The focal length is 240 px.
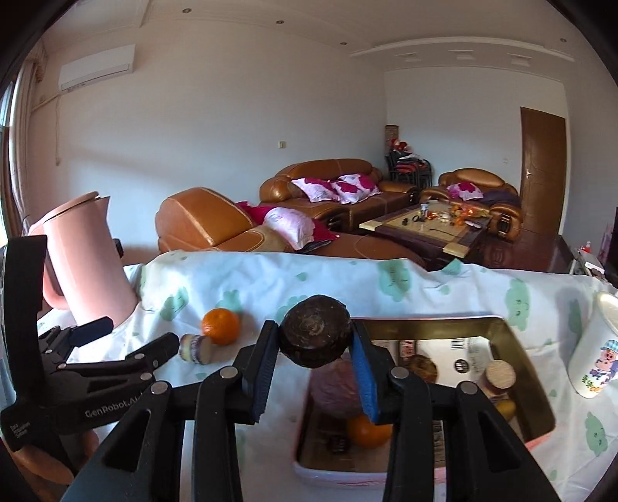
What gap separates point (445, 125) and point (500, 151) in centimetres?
108.2

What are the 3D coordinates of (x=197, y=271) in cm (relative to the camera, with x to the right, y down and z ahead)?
(-17.1, 0.8, 32.5)

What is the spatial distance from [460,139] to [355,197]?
8.383ft

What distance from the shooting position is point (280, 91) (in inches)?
92.25

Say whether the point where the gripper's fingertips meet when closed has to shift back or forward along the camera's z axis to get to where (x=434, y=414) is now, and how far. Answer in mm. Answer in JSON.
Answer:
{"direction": "back", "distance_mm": 69}

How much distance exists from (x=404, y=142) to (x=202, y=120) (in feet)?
11.287

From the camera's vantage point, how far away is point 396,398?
66 mm

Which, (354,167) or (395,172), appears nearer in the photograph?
(354,167)

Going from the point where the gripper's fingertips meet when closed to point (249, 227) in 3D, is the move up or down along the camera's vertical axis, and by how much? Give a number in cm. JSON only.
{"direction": "up", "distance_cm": 23.5}

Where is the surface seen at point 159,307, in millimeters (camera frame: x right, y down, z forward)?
(-235, 64, 308)

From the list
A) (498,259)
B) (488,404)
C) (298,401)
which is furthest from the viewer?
(498,259)

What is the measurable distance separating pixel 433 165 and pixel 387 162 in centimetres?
85.8

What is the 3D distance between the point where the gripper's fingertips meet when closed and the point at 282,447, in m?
0.115

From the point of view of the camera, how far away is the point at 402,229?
154.7 centimetres

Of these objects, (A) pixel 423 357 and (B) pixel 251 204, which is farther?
(B) pixel 251 204

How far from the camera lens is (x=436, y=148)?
3454mm

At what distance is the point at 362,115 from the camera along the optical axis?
3396mm

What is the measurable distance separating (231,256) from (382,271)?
0.211m

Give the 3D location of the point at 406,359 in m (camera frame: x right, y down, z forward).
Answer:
(0.099, 0.098, 0.221)

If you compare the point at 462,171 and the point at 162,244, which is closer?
the point at 162,244

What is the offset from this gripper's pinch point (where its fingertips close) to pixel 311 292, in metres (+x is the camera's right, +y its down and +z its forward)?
(-0.001, -0.005, 0.147)

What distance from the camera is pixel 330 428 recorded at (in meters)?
0.163

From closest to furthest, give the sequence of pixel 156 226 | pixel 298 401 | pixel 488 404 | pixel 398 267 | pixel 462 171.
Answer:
pixel 488 404
pixel 298 401
pixel 398 267
pixel 156 226
pixel 462 171

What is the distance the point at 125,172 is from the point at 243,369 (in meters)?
2.390

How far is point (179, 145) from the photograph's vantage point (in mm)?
1816

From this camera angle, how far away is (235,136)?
7.192 ft

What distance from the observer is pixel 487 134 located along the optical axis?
2687mm
